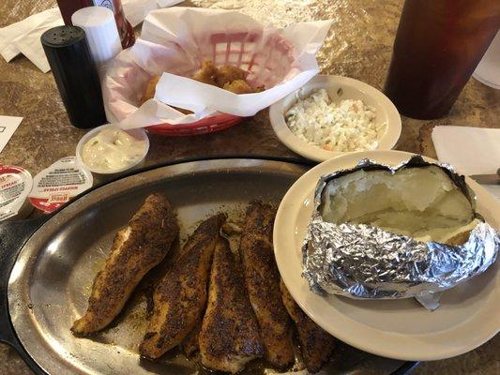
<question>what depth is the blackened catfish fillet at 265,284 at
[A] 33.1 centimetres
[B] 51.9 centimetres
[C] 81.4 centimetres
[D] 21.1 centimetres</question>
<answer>[B]</answer>
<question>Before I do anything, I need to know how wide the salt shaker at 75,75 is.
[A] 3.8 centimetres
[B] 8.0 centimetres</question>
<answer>[A]</answer>
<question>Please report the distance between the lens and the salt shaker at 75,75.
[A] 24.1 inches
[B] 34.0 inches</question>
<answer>[A]</answer>
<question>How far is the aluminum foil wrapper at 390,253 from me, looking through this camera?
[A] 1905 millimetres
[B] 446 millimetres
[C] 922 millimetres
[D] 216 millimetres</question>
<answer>[B]</answer>
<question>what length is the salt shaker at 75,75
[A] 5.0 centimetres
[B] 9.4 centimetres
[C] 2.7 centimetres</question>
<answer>[B]</answer>
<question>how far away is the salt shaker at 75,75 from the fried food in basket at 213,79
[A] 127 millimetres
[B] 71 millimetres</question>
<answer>[A]</answer>
